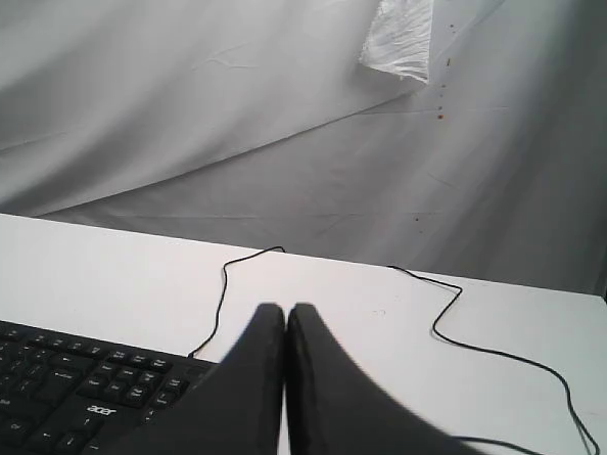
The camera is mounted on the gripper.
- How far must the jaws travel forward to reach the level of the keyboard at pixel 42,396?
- 22.4 cm
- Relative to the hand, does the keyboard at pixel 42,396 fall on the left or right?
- left
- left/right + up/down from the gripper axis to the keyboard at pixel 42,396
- left 18.2 cm; down 18.8 cm
